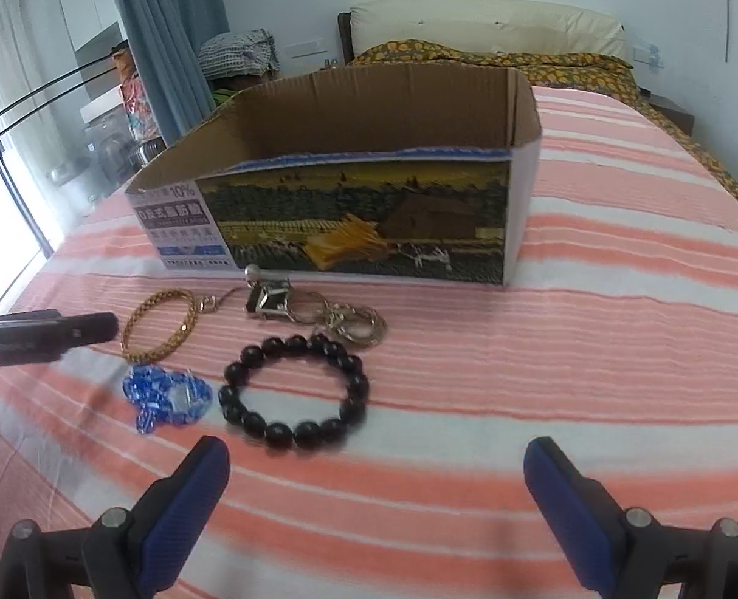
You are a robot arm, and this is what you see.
Depth difference? the surface at (656,169) vs. the surface at (538,520). Use cm. Just the number.
18.2
Depth difference? the surface at (264,49) vs. the surface at (355,359). Use cm. Just the number.
180.2
Depth difference? the surface at (186,86) vs. the surface at (117,265). Use cm. Just the number.
118.1
Can you tell how far the surface at (325,239) is from the camera? Use cm. Just the number.
22.1
Please give distance of the surface at (117,265) from the surface at (186,86). Use cm. Just the number.
171.4
